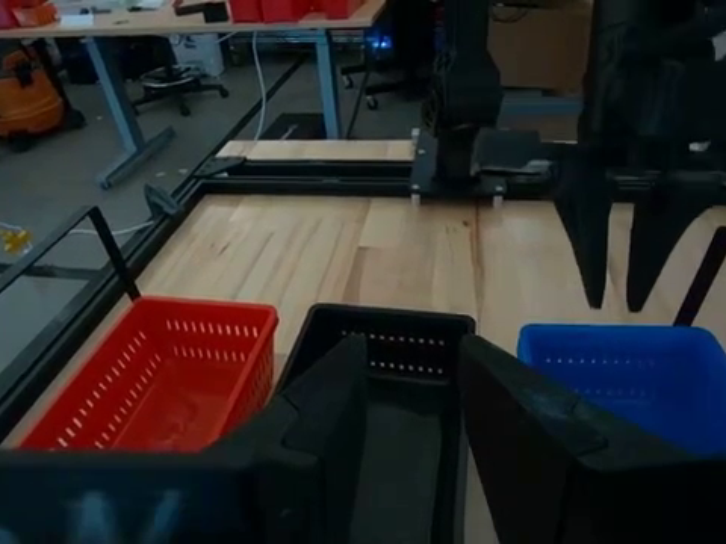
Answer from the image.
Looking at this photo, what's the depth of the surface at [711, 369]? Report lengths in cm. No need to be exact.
Approximately 28 centimeters.
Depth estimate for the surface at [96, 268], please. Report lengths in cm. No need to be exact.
It's roughly 217 centimeters from the lens.
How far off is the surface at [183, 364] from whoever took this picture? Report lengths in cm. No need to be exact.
Roughly 40 centimeters.
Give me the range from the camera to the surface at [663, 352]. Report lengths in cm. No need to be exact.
31 centimeters or so.
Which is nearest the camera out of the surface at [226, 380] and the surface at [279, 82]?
That's the surface at [226, 380].
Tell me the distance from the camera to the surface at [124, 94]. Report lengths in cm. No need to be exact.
292 centimeters or so.
